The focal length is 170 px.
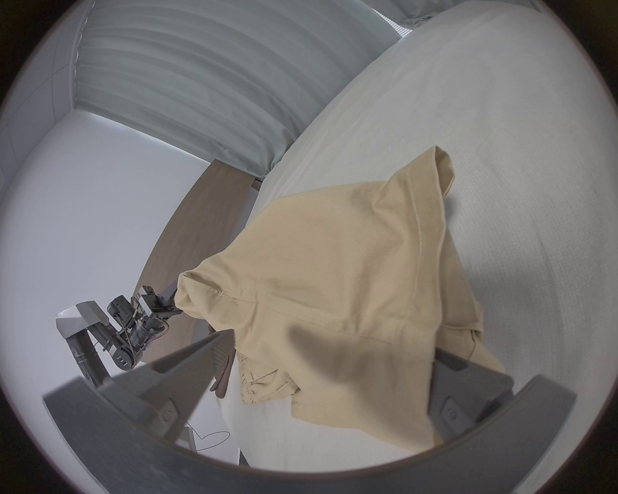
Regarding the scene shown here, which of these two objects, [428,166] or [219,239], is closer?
[428,166]

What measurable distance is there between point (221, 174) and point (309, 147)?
918mm

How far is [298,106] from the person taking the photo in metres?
0.859

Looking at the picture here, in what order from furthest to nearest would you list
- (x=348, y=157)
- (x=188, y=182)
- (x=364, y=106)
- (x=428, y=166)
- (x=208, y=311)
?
(x=188, y=182) → (x=364, y=106) → (x=348, y=157) → (x=208, y=311) → (x=428, y=166)

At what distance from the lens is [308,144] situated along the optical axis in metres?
0.631

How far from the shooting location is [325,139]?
18.74 inches

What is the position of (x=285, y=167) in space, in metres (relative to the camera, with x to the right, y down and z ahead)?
(-0.126, -0.422, 0.831)

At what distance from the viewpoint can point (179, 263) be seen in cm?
81.6

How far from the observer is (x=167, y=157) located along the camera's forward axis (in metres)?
1.006

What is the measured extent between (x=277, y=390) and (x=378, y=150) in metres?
0.357

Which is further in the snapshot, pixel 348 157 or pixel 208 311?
pixel 348 157

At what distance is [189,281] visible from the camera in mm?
233

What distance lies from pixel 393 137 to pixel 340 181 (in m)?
0.116

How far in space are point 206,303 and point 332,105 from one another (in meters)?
0.958

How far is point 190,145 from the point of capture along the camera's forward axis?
103.9 cm

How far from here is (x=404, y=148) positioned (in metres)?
0.181

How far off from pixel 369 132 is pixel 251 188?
1242 millimetres

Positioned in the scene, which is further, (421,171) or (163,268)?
(163,268)

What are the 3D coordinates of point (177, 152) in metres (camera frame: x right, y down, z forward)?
(-1.117, -0.808, 1.074)

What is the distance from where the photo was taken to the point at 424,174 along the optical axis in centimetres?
8.1

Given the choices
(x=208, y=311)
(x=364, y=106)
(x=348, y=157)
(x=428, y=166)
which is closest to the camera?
(x=428, y=166)

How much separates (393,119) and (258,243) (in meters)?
0.296

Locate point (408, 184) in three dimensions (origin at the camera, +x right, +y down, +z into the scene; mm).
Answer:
(62, -39, 90)
